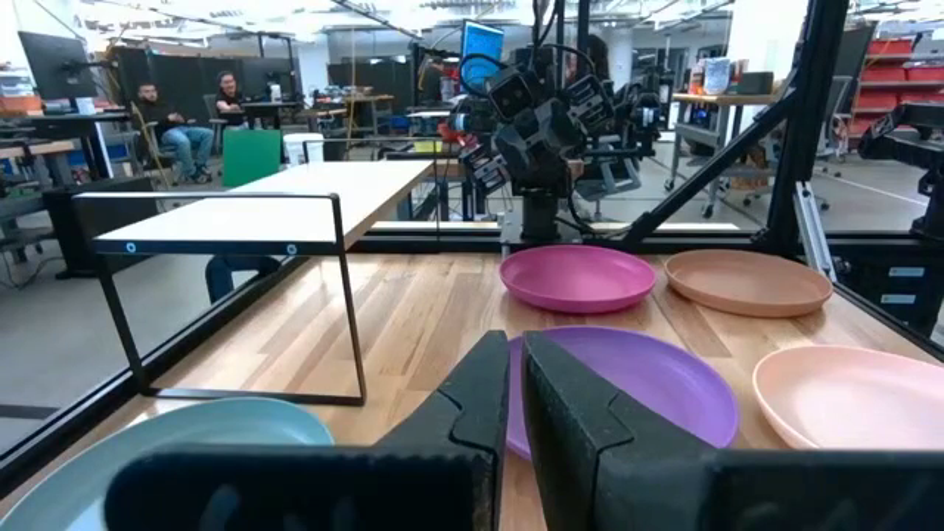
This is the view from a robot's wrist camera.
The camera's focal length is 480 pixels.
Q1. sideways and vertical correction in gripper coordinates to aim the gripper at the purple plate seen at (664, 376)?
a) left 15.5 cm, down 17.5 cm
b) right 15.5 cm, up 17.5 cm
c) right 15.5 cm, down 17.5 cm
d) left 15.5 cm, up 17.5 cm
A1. c

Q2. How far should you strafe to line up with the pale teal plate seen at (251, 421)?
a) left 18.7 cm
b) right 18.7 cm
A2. a

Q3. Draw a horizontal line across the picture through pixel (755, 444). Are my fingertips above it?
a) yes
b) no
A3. a

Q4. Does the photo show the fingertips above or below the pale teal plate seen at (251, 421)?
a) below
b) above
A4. b

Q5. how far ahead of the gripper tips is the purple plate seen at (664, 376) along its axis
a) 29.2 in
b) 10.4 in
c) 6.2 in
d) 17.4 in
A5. b

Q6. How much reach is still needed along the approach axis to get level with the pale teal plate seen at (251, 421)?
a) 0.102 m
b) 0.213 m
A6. b

